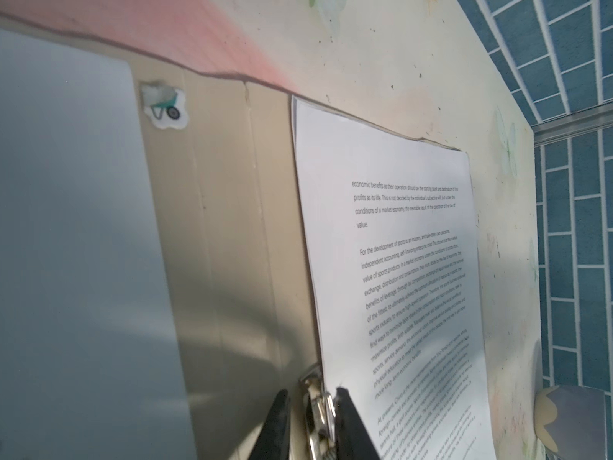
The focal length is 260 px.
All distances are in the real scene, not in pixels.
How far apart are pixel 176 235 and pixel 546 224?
72.4 cm

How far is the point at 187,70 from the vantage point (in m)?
0.088

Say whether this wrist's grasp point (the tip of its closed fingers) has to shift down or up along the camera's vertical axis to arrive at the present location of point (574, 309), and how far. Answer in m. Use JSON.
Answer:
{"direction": "down", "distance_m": 0.092}

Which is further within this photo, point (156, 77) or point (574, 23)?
point (574, 23)

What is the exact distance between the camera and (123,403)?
0.067 m

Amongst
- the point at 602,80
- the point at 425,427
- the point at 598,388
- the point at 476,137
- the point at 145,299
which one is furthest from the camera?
the point at 598,388

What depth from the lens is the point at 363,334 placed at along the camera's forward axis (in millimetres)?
131

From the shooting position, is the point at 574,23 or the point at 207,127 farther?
the point at 574,23

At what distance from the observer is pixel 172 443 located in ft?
0.237

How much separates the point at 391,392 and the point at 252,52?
173mm

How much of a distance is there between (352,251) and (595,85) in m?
0.592

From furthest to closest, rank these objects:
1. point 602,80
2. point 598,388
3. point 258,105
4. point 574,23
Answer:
1. point 598,388
2. point 602,80
3. point 574,23
4. point 258,105

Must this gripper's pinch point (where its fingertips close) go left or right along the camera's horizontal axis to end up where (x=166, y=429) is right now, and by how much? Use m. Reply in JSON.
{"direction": "left", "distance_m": 0.042}

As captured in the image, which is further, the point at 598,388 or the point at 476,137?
the point at 598,388

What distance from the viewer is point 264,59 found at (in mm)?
109

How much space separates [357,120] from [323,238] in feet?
0.221

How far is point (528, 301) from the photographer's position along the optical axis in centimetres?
42.3

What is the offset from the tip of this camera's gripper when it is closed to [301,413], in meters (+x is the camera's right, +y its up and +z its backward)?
(-0.003, -0.014, -0.012)

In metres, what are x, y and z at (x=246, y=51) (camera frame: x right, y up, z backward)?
(-0.023, 0.064, -0.104)

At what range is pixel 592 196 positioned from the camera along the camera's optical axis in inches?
19.55

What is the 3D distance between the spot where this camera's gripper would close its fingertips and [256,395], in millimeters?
19

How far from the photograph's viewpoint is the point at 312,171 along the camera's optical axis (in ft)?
0.387

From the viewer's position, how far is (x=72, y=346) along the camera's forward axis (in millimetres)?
62

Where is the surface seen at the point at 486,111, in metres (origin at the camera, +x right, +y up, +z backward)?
(0.220, 0.134, -0.319)

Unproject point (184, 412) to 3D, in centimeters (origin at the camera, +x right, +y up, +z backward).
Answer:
(-3.7, -5.2, -7.5)

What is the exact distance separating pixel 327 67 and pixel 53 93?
10.9 centimetres
